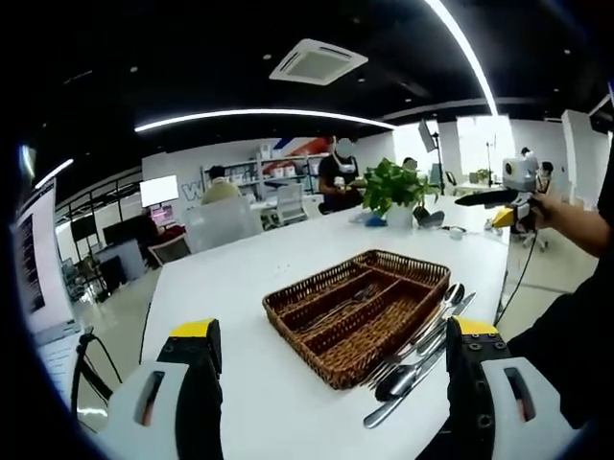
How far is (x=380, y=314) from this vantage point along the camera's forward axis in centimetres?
36.1

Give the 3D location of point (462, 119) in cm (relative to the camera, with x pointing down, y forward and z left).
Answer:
(-274.9, 337.5, -326.9)

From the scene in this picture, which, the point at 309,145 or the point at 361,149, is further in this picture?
the point at 361,149

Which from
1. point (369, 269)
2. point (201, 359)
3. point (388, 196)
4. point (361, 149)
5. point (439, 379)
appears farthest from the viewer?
point (361, 149)

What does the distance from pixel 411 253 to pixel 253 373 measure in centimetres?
55.3

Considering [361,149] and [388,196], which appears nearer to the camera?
[388,196]

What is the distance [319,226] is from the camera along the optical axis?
1071 mm

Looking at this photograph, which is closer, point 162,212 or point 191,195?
point 162,212

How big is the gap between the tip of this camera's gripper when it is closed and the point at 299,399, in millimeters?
194

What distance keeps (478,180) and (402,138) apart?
2.207 metres

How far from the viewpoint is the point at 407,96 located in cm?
321.2

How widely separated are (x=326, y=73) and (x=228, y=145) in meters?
2.911

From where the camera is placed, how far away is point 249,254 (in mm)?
783

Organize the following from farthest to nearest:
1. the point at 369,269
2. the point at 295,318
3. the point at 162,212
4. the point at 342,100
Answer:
the point at 342,100
the point at 162,212
the point at 369,269
the point at 295,318

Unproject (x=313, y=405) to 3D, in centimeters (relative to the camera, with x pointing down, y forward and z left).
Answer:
(22.5, 19.7, 1.5)

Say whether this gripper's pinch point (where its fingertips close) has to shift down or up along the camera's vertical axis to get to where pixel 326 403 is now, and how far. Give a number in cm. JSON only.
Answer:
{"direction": "down", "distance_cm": 17.1}

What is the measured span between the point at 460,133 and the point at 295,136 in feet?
13.086

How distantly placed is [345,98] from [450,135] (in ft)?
8.774

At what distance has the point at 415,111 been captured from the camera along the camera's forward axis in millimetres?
3839

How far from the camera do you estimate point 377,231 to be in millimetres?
871

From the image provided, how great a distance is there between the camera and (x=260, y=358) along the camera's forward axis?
28.0cm

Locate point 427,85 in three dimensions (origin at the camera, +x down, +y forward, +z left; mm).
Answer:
(-2835, 2686, -1944)

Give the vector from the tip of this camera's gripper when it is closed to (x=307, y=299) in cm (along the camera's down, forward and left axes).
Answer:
(9.4, 31.7, 3.6)

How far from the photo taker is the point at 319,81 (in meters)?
2.094

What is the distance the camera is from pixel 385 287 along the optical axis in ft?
1.420

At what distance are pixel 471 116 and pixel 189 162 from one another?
639.6cm

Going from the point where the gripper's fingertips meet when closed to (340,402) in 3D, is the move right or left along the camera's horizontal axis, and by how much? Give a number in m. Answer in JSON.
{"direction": "right", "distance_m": 0.023}
